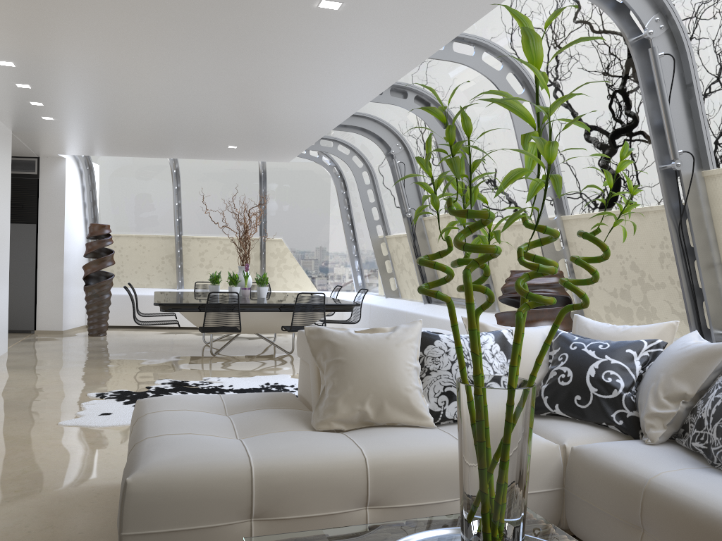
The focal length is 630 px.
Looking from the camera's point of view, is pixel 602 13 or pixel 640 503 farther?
pixel 602 13

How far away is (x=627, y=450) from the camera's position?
2.61 meters

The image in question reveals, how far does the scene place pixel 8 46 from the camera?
16.2 ft

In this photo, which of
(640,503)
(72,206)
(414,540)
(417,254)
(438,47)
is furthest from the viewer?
(72,206)

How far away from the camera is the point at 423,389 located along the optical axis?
10.1 feet

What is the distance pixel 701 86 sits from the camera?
411cm

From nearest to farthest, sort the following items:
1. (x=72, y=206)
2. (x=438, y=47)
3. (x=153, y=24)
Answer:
(x=153, y=24) < (x=438, y=47) < (x=72, y=206)

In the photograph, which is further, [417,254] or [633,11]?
[417,254]

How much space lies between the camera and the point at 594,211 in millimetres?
5402

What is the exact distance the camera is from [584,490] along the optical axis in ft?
8.65

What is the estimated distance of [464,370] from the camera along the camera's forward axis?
1.64m

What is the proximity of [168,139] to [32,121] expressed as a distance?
1637mm

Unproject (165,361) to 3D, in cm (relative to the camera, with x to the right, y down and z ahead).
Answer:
(-243, 112, 775)

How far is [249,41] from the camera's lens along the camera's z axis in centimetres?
471

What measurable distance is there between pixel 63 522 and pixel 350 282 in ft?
30.6

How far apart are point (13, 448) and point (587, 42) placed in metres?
5.00

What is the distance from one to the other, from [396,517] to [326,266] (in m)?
9.57

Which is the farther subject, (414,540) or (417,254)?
(417,254)

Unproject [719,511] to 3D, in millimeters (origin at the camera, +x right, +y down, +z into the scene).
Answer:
(1179, 791, 2055)

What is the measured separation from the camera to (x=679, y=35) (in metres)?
4.11

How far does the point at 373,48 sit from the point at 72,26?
2.19 m

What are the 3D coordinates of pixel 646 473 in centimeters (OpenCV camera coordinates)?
(109, 78, 239)

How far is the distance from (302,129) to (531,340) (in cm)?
505
